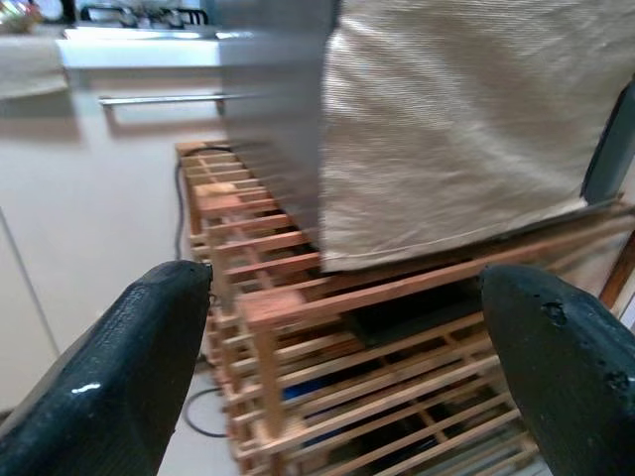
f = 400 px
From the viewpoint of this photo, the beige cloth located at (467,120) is 33.2 cm away.
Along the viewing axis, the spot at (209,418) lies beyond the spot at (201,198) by 37.9 cm.
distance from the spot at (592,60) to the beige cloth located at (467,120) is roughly 13.8 cm
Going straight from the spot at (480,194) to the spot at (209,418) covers 80.5 cm.
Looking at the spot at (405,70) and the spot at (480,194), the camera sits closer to the spot at (405,70).
